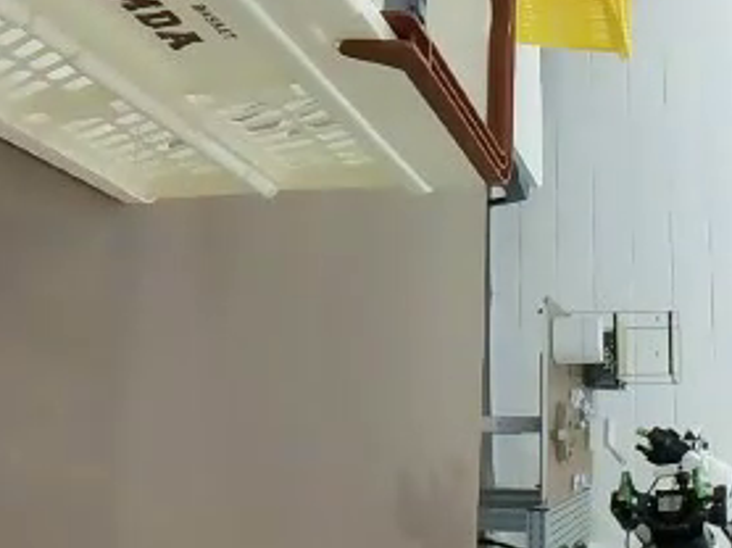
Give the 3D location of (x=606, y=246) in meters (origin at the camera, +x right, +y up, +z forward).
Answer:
(1.153, 0.137, 4.474)

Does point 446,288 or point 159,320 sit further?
point 446,288

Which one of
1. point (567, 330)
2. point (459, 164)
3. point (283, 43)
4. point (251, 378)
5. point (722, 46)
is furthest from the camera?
point (722, 46)

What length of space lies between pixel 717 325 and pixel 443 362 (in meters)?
3.491

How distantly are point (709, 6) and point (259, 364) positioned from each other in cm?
437.2

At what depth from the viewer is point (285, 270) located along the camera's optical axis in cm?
67.5

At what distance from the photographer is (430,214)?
39.96 inches

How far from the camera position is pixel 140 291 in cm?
50.6

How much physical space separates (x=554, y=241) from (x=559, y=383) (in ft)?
6.370

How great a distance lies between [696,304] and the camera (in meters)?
4.238

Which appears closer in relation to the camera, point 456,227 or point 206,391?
point 206,391

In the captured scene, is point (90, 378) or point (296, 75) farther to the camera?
point (90, 378)

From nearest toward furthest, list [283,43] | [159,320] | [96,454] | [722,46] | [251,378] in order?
1. [283,43]
2. [96,454]
3. [159,320]
4. [251,378]
5. [722,46]

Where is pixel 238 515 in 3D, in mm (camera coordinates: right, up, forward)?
(-84, -155, 601)

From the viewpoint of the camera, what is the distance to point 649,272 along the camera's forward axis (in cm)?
436.4

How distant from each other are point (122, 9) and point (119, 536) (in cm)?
29.8

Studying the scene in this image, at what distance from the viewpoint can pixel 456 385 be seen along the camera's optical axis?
1.103m

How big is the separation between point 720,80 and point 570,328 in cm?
220.6

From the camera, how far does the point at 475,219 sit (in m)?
1.194

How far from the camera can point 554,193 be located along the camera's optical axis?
4.627 meters

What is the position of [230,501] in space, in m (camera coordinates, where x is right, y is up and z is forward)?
(-0.087, -0.144, 0.592)

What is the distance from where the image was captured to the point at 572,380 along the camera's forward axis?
2869mm

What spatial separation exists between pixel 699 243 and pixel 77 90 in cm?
426.0
